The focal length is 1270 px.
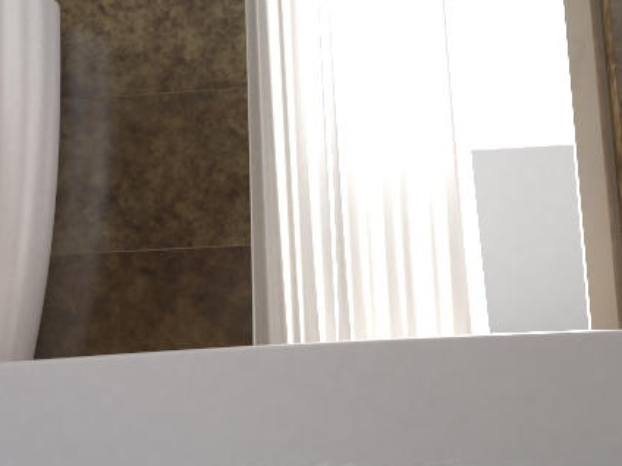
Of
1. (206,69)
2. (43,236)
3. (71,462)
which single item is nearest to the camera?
(71,462)

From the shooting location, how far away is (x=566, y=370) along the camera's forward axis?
4.74 feet

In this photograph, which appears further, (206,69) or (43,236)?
(206,69)

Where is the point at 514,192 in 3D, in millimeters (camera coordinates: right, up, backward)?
(851, 177, -5375)

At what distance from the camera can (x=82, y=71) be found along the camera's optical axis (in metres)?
2.91

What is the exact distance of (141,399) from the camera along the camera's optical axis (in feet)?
4.59

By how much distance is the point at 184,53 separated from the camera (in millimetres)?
2892

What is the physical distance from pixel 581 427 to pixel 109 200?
170cm

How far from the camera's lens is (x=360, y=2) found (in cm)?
284

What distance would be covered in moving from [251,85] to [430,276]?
576 millimetres

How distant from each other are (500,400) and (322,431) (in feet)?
0.66

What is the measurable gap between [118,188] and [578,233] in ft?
9.53

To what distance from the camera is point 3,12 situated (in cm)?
254

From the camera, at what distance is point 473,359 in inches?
57.8

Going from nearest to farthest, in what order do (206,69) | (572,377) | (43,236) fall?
(572,377), (43,236), (206,69)

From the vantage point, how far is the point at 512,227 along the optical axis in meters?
5.37

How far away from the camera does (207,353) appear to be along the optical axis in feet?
4.77

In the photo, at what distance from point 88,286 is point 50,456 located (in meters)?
1.59

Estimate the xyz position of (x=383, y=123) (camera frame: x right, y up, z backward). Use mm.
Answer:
(160, 244, -2801)

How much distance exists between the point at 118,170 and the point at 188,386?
5.04 ft

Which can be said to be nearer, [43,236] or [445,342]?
[445,342]

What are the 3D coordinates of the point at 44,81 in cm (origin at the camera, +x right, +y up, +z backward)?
(-56, 32, -264)

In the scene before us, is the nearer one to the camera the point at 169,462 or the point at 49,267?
the point at 169,462
